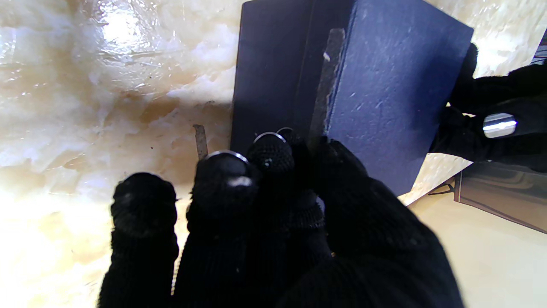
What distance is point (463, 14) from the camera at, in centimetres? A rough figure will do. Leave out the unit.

32

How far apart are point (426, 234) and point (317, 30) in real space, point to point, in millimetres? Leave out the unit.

96

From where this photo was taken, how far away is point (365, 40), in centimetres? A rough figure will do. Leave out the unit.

11

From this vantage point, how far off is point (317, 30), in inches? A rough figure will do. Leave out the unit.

4

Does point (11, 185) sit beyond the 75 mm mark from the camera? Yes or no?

yes

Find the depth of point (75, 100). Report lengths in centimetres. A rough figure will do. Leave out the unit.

14

